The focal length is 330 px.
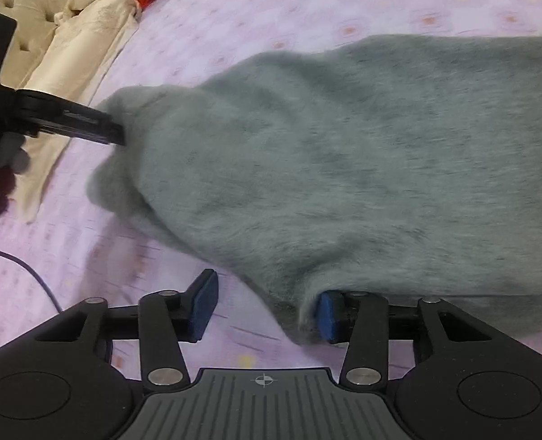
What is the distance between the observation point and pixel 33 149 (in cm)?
45.4

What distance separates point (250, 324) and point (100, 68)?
24.74 inches

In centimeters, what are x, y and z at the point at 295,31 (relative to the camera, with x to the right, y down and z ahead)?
(2.6, -19.4, 30.4)

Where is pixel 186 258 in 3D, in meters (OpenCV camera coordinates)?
(-0.055, 0.026, 0.213)

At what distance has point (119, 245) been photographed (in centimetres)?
25.9

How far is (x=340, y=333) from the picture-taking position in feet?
0.29

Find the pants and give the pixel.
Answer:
[379,153]

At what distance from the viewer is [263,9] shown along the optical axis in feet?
1.19

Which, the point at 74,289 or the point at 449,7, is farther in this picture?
the point at 74,289

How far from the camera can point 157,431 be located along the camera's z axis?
44 mm

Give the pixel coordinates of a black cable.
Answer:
(27, 267)

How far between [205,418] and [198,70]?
37.7 centimetres

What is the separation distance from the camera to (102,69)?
55.2cm

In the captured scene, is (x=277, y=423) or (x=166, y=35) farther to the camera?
(x=166, y=35)

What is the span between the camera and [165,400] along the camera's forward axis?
0.05 meters

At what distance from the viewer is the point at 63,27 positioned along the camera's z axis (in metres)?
0.65

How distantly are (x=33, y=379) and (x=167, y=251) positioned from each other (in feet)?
0.59

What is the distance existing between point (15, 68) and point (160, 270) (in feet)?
2.83

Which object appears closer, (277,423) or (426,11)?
(277,423)
